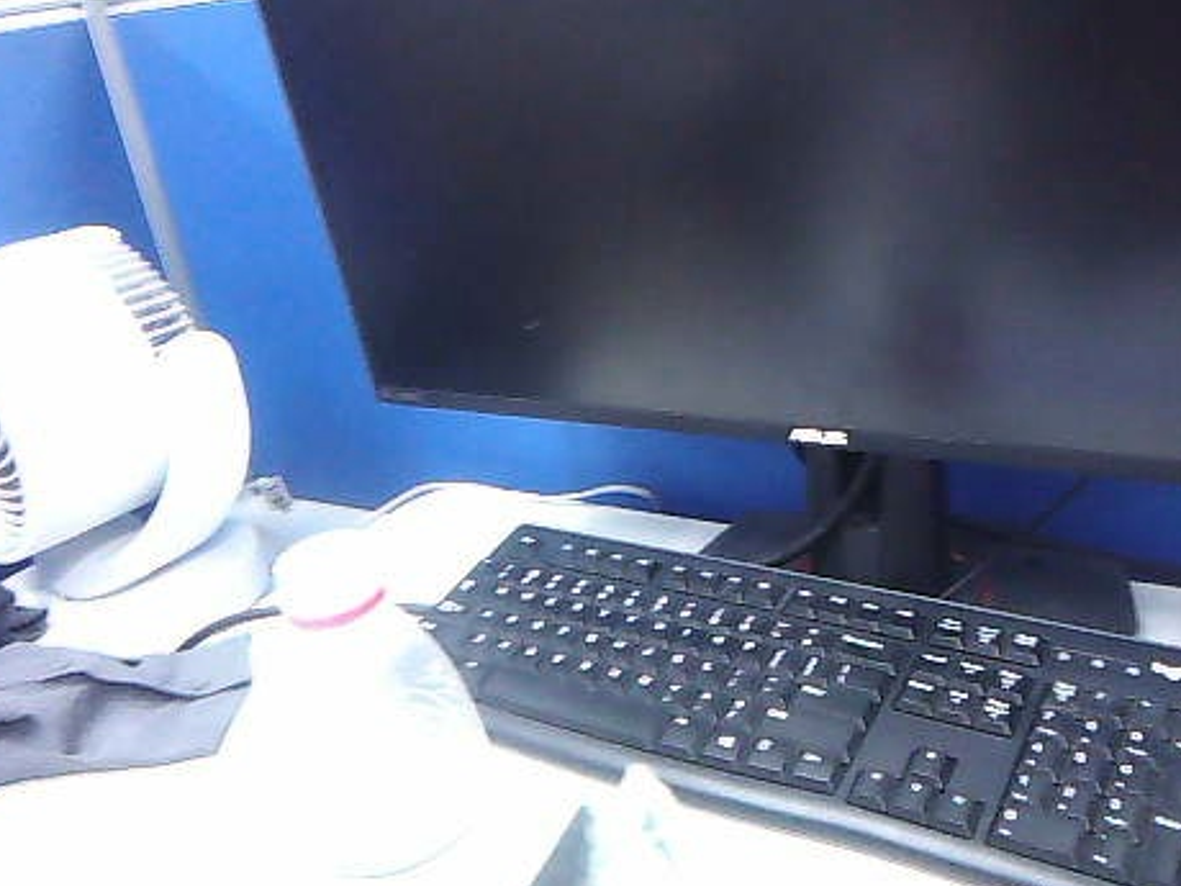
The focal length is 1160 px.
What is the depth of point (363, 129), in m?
0.650
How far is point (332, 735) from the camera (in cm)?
35.7
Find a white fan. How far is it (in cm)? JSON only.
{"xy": [55, 391], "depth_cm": 72.6}
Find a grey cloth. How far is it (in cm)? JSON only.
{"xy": [16, 712], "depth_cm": 63.4}
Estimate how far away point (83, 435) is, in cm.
73.9
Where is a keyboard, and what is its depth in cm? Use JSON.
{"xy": [1038, 758], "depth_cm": 52.0}
